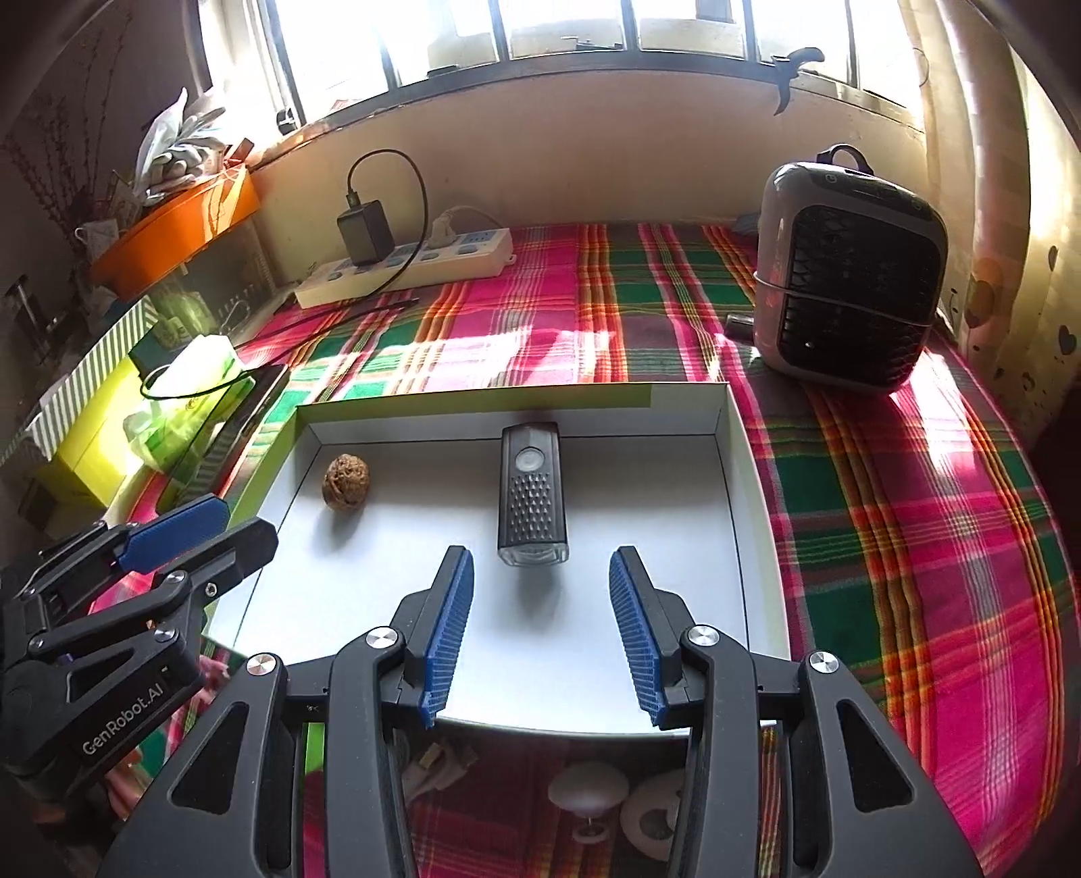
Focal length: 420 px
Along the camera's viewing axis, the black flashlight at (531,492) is 16.8 cm out.
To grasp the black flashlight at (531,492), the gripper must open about 2.6 cm.
